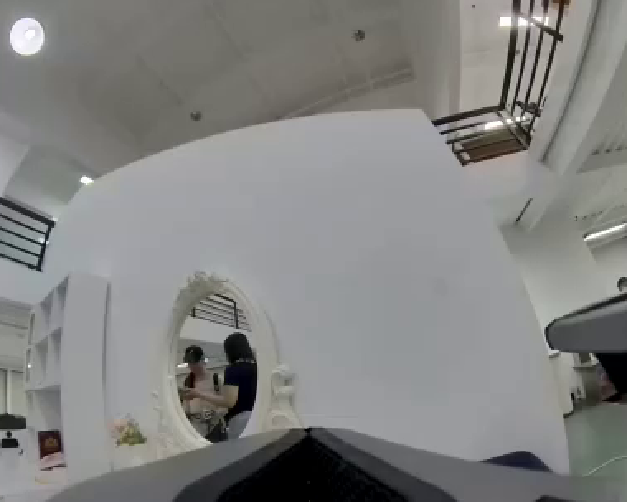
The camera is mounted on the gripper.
How far away does the spot at pixel (345, 443) sit from the point where this was shot?
75 mm.
So how far away from us is the spot at pixel (195, 225) in this picture?
1149 mm.
how far is it the spot at pixel (142, 225) to the spot at pixel (380, 393)
1556 mm.
Tell me: the spot at pixel (344, 496) or the spot at pixel (142, 225), which is nearer the camera?
The spot at pixel (344, 496).
I want to know how far the spot at pixel (195, 225) is from the spot at pixel (345, 443).
1237 mm.
How far away from the viewer does the spot at pixel (380, 393) sit?
590 mm.
